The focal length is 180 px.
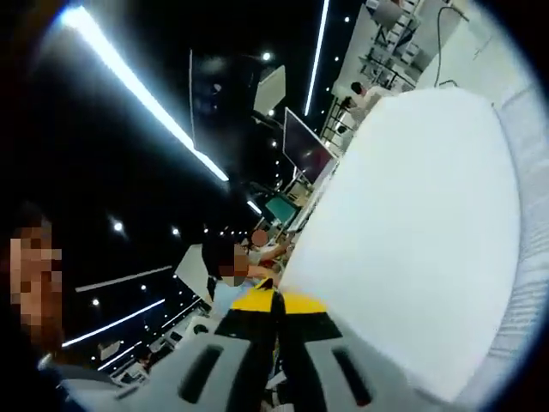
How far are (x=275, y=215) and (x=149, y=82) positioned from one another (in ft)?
7.26

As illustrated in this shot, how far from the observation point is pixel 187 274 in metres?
4.21

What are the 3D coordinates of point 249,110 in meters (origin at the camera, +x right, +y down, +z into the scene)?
(-0.114, -0.376, 0.620)

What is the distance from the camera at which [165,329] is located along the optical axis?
438.4 centimetres

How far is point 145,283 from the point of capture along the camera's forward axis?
137.37 inches

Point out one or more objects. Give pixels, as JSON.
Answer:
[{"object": "large white page", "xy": [412, 223]}]

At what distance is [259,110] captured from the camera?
3.05m

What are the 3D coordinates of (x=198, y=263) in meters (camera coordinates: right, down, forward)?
(-2.108, 1.490, 4.257)

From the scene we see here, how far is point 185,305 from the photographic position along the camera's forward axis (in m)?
5.05

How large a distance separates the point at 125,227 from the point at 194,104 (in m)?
2.98

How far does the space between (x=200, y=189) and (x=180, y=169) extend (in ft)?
2.78

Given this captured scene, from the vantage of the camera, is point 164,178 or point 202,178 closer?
point 164,178

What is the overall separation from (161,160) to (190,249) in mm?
2841

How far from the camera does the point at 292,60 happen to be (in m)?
2.94

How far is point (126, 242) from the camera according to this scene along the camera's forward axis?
2.50 metres

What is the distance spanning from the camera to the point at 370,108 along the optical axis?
2171 mm

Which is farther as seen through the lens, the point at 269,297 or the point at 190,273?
the point at 190,273

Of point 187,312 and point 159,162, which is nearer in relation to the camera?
point 159,162
